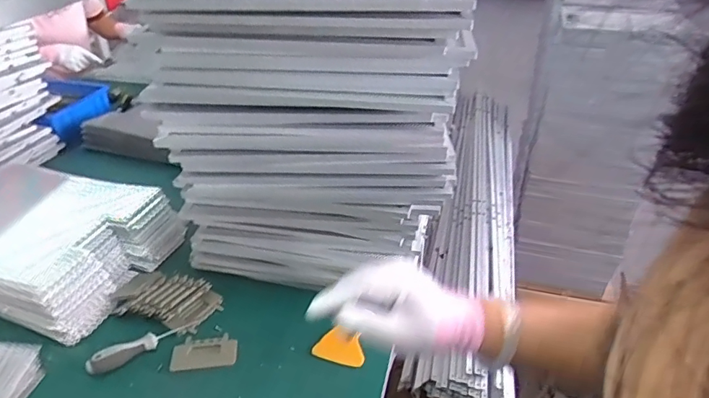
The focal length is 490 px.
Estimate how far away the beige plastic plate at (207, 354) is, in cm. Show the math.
Edges: (171, 356), (237, 348)
Actual size across the line of sight ≈ 9.3 cm
Apparent size = √((237 − 171)² + (356 − 348)²) = 66 px
Depth = focal length × actual size / apparent size = 490 × 9.3 / 66 = 69.0 cm
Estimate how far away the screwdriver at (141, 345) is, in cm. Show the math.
Edges: (85, 370), (195, 322)
Actual size across the line of sight ≈ 16.7 cm
Apparent size = √((195 − 85)² + (370 − 322)²) = 120 px
Depth = focal length × actual size / apparent size = 490 × 16.7 / 120 = 68.2 cm
